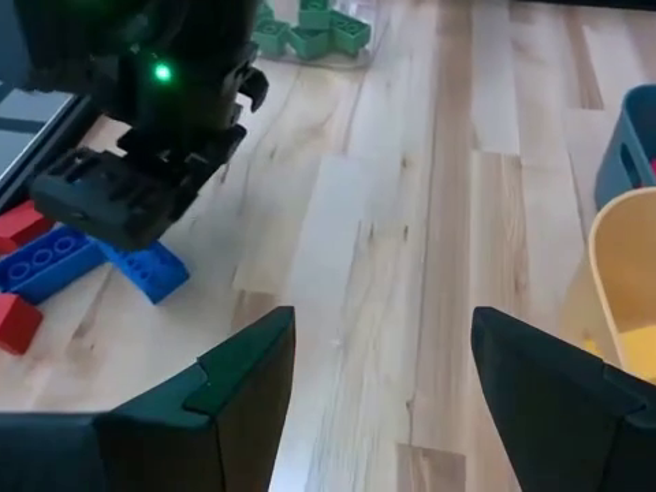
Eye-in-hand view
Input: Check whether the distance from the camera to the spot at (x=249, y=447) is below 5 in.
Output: Yes.
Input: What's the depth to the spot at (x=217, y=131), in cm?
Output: Approx. 25.4 cm.
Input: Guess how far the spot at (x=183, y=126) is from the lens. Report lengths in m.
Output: Approx. 0.238 m.
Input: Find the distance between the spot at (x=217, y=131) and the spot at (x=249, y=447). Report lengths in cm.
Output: Approx. 21.3 cm.
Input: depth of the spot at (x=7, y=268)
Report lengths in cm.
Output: Approx. 31.3 cm.
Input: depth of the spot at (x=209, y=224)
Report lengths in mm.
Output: Approx. 353 mm.
